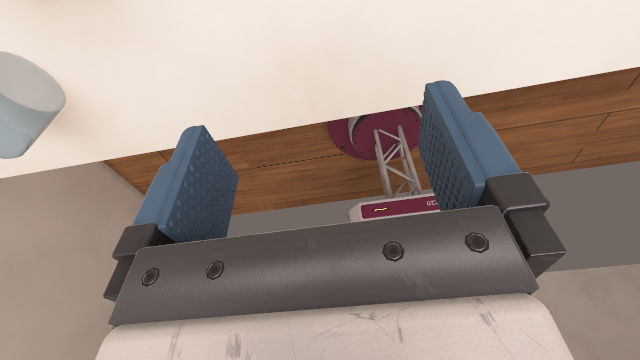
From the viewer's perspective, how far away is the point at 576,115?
141.6 cm

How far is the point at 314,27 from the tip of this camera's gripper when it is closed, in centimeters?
24.6

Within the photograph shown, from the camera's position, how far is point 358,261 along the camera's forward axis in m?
0.06

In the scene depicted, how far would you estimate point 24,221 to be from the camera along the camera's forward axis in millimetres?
1182

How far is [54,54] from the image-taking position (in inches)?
13.22

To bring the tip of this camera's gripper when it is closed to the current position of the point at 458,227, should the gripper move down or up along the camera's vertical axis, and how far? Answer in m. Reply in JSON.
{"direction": "down", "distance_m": 0.031}

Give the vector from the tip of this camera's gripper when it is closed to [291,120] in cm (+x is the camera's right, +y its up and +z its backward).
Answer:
(-4.3, 7.2, -29.3)

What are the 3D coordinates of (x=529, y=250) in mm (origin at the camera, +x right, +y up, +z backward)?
(48, -16, -63)

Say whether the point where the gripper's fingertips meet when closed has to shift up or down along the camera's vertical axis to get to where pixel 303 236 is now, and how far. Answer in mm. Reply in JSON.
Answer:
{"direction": "down", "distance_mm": 34}

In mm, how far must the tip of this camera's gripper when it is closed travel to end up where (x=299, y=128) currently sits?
1336

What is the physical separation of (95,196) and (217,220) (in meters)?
1.84

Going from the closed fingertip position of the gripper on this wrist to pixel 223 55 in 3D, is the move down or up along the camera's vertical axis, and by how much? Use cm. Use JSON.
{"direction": "up", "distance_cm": 13.5}

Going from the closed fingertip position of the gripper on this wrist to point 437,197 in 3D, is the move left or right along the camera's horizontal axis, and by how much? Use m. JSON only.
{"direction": "right", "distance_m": 0.050}

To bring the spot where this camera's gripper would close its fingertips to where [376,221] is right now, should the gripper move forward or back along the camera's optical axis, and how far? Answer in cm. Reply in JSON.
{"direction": "back", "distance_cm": 6.2}

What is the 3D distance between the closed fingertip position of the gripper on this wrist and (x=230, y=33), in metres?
0.27

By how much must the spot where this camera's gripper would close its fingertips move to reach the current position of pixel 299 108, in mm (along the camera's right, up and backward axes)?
(-29, 86, -276)

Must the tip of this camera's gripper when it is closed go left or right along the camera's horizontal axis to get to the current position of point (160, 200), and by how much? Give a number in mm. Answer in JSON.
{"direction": "left", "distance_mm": 54}

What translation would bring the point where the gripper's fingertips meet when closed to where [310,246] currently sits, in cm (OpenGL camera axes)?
(-0.1, -3.6, 6.3)

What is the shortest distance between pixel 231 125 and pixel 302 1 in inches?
8.15

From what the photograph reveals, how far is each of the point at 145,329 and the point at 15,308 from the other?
1664mm
